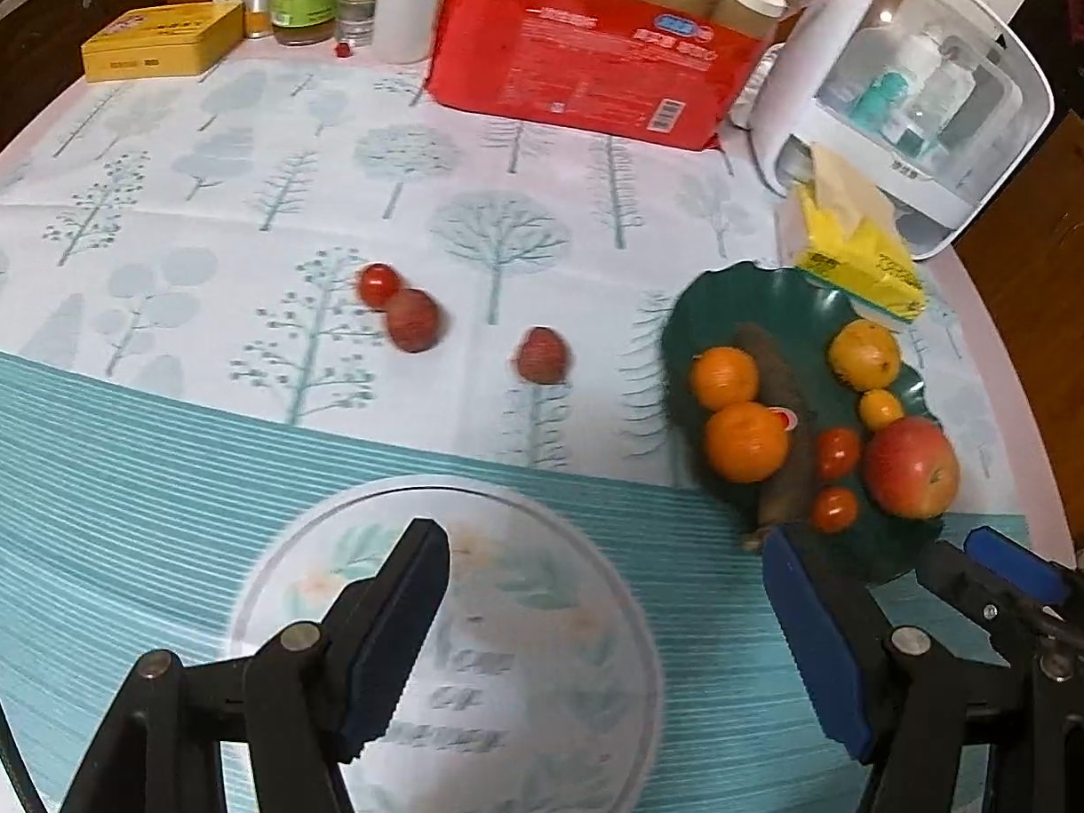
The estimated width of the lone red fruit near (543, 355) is 3 cm.
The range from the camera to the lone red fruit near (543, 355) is 29 cm.
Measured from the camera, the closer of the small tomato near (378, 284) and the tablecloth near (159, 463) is the tablecloth.
